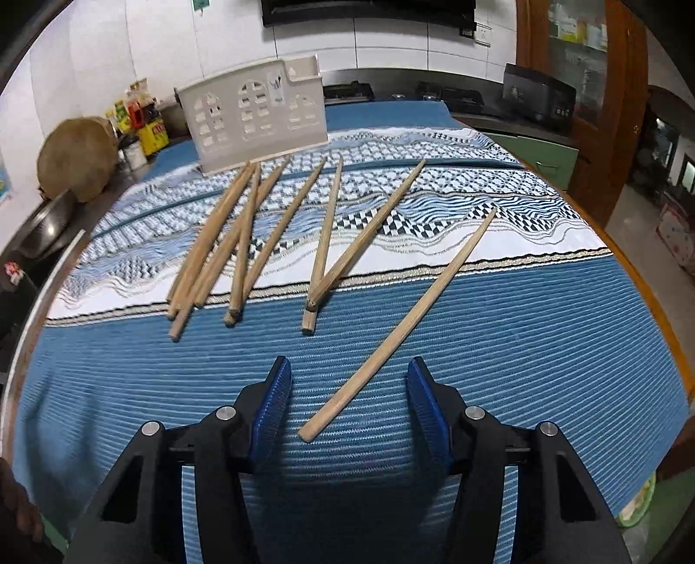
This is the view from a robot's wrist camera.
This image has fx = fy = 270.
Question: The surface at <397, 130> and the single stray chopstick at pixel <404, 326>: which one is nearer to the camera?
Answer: the single stray chopstick at pixel <404, 326>

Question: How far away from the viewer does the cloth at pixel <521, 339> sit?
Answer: approx. 13.5 centimetres

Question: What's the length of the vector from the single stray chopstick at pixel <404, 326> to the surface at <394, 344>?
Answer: approx. 1.2 centimetres

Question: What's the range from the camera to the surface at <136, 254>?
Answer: approx. 22.3 centimetres

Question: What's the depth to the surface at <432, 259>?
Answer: approx. 18.1 centimetres

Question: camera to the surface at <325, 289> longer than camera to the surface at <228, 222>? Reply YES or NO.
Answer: NO

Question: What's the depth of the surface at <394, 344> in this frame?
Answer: approx. 13.7 centimetres

